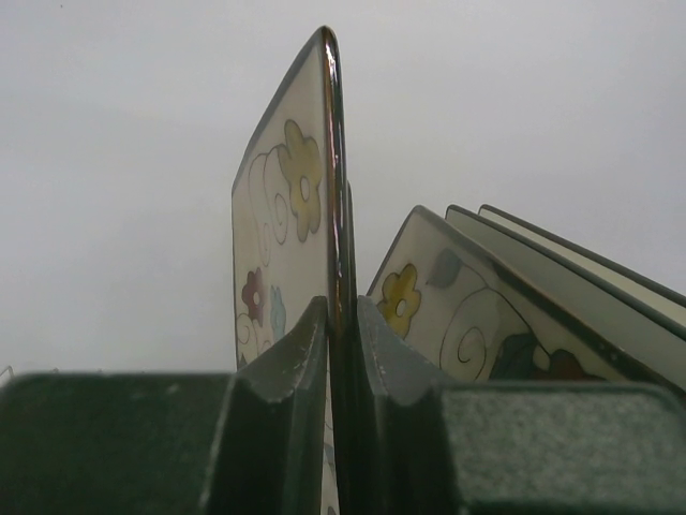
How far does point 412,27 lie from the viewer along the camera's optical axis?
35.2 cm

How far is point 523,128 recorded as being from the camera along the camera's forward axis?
0.380m

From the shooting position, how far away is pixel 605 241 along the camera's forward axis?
413 millimetres

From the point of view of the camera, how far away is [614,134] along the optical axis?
388 millimetres

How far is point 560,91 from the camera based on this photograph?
14.77 inches

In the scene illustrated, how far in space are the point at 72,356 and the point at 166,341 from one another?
9.0 cm

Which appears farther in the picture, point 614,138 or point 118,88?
point 614,138

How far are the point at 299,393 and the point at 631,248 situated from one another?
458mm

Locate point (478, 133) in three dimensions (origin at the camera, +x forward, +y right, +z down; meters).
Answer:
(0.378, 0.122, -0.118)

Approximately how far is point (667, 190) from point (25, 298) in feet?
2.007

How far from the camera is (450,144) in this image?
14.89 inches

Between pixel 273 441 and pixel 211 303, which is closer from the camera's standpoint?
pixel 273 441

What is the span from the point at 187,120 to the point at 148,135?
35 millimetres

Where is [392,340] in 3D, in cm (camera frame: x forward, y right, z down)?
(10.5, 1.2, 1.9)

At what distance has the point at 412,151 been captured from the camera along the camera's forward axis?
14.86 inches

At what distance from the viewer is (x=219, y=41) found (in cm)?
34.1

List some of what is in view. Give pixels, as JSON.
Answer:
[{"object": "flowered plate", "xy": [284, 216]}]
